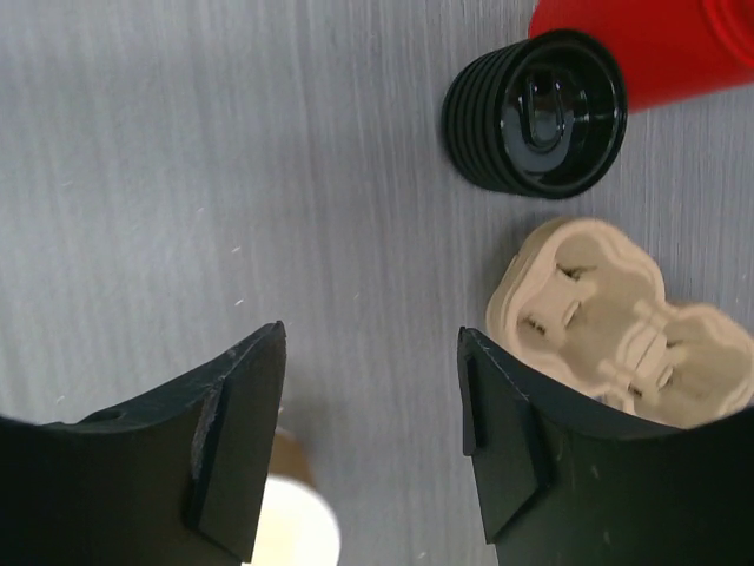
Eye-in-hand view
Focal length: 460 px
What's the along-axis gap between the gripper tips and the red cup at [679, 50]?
15.0 centimeters

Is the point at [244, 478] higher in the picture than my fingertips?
no

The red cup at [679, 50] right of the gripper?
yes

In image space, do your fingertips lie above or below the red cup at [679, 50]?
below

